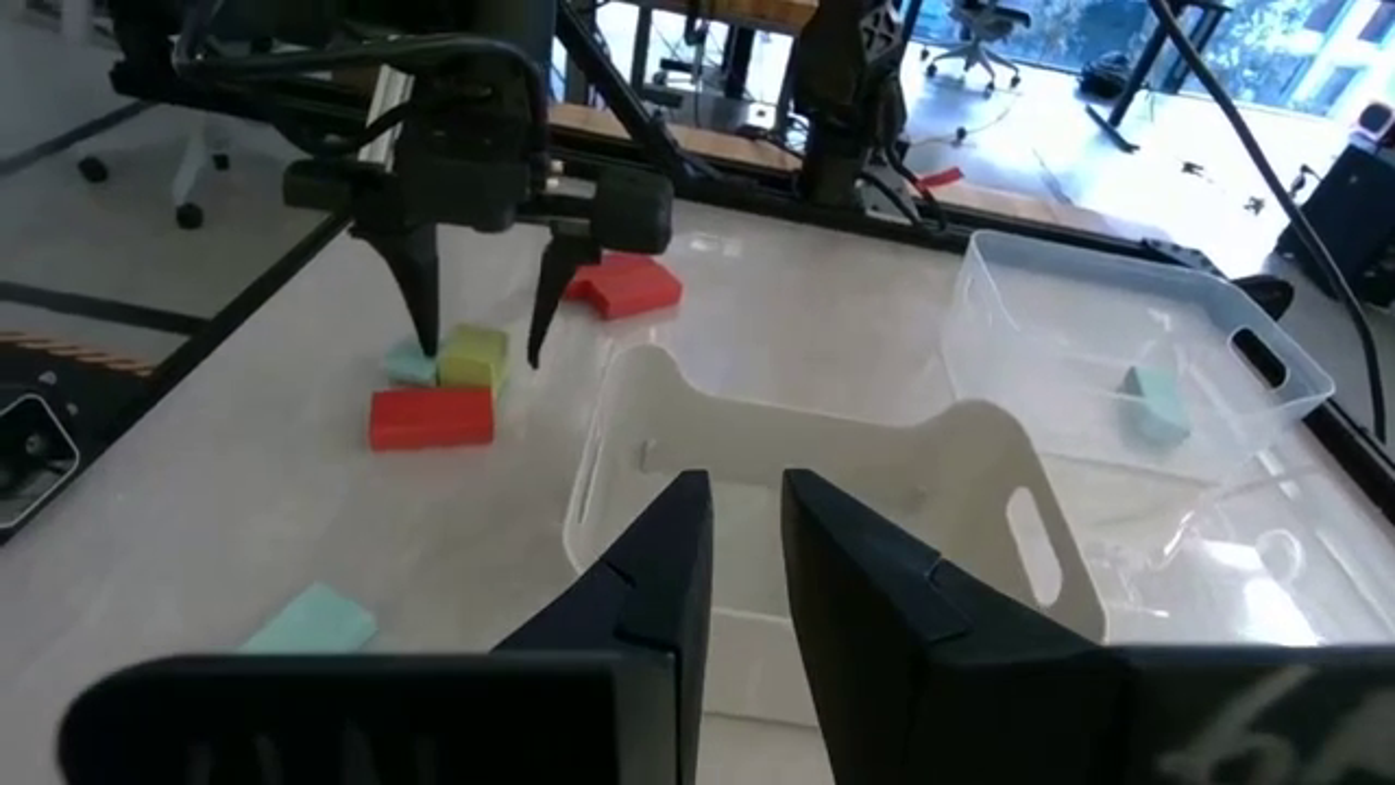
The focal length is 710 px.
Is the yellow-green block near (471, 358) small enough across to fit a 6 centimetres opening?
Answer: yes
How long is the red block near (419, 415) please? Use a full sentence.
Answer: The maximum extent of the red block near (419, 415) is roughly 6.0 centimetres.
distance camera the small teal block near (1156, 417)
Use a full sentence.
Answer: The estimated depth of the small teal block near (1156, 417) from the camera is 46.8 centimetres.
